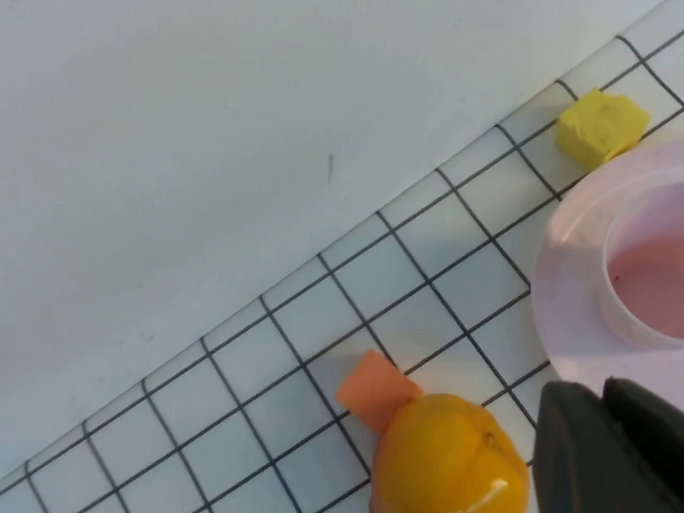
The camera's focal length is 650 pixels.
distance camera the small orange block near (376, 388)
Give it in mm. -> 394 millimeters
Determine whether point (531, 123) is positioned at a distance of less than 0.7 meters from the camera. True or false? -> True
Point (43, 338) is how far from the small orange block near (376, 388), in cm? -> 18.6 centimeters
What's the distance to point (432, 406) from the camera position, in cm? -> 34.3 centimeters
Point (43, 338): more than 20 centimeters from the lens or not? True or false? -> True
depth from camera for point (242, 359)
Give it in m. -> 0.428 meters
